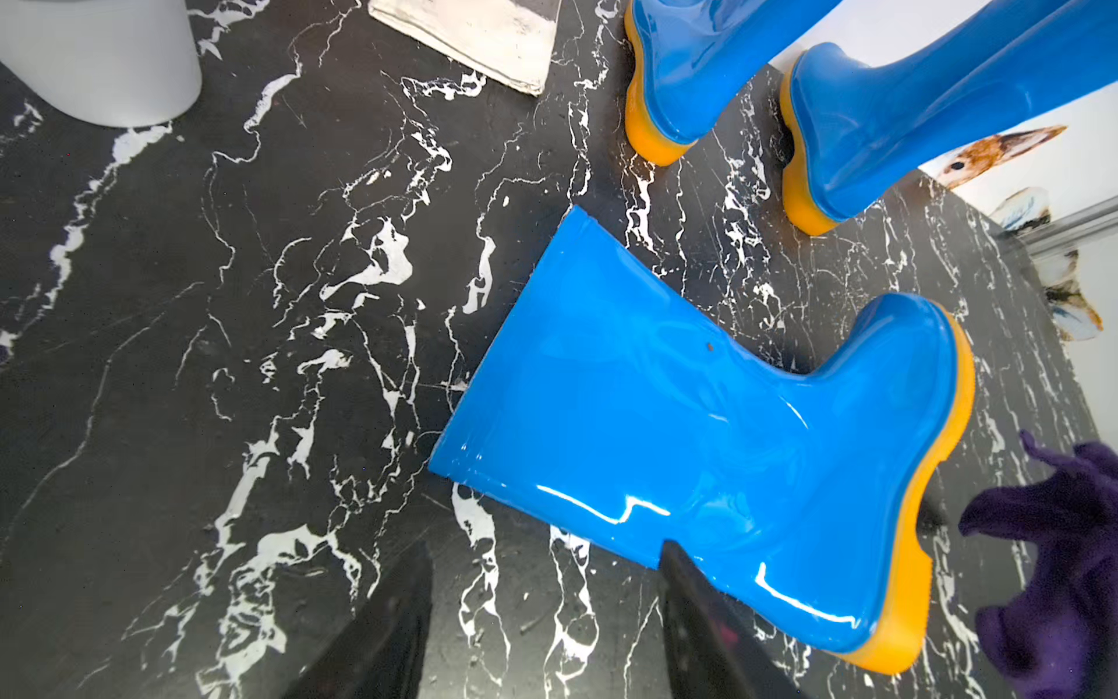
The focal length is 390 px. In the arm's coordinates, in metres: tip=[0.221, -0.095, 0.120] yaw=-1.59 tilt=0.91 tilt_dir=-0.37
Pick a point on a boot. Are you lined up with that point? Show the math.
Boot: at (929, 91)
Spot straight below the gripper: (455, 532)
Error right in the picture ≈ 0.313 m
Error up in the picture ≈ 0.286 m
Picture right, in the arm's axes = (cos(yaw), sin(yaw)) = (cos(-1.59), sin(-1.59)) = (-0.019, -1.000)
Picture up, in the arm's axes = (-sin(yaw), cos(yaw)) = (1.000, -0.019)
Move = error right × picture right + error up × picture up = 0.313 × (-0.019, -1.000) + 0.286 × (1.000, -0.019) = (0.280, -0.318) m
Target = tip + move = (0.221, -0.095) + (0.280, -0.318) = (0.501, -0.413) m
Length of the move = √(0.280² + (-0.318)²) = 0.424 m
Lined up (within 0.02 m)? 0.424 ≥ 0.02, so no
